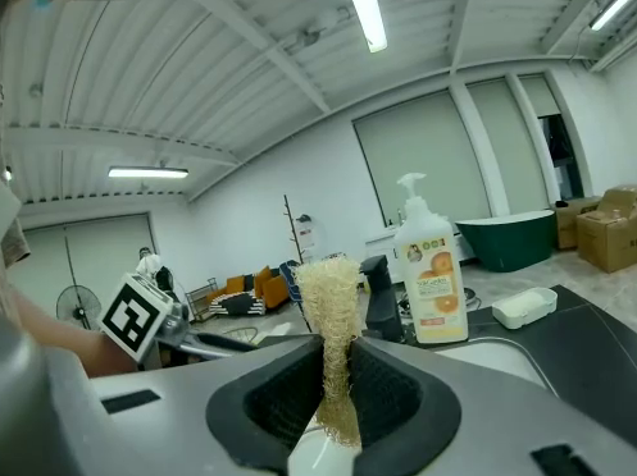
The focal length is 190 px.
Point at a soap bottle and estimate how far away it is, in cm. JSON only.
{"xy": [426, 277], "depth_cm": 30.3}
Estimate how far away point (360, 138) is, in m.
2.894
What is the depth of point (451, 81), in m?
2.219
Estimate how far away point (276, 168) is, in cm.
332.3
